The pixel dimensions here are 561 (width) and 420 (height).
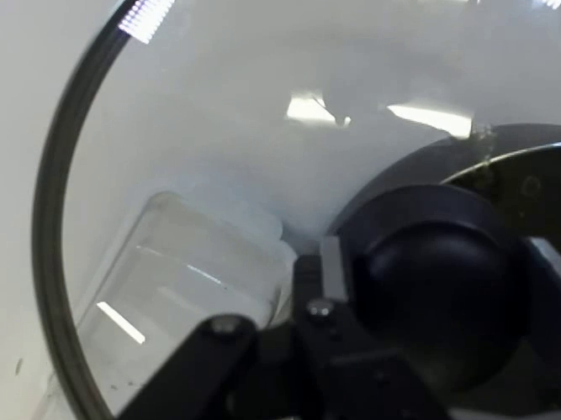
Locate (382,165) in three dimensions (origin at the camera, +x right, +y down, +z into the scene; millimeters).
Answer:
(59, -25, 351)

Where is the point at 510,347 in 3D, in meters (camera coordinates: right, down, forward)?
(0.060, 0.036, 0.158)

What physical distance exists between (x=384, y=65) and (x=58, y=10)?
0.18 meters

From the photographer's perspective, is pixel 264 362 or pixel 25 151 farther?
pixel 25 151

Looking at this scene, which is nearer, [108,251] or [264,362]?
[264,362]

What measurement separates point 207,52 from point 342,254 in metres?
0.22

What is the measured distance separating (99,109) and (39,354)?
156 mm

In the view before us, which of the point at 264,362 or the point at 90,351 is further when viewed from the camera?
the point at 90,351

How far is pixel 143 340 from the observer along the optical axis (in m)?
0.38

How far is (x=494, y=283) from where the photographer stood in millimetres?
155

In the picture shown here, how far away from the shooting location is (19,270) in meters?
0.37

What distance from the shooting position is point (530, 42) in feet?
1.09

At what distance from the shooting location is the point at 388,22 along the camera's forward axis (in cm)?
33.2

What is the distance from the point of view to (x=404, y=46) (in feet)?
1.10

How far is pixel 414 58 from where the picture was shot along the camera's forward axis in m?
0.34

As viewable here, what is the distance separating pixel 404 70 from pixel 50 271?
0.709 feet

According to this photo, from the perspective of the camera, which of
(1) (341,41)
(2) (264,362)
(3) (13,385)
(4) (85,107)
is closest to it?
(2) (264,362)

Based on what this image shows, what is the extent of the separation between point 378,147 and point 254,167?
7.2cm

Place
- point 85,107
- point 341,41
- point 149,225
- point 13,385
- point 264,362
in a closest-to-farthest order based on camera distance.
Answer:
point 264,362
point 85,107
point 341,41
point 149,225
point 13,385

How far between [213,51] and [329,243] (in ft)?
0.68

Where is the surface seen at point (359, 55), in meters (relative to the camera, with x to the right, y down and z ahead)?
(0.044, -0.085, 0.337)

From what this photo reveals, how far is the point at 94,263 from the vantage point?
37.1 cm

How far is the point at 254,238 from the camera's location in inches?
13.70
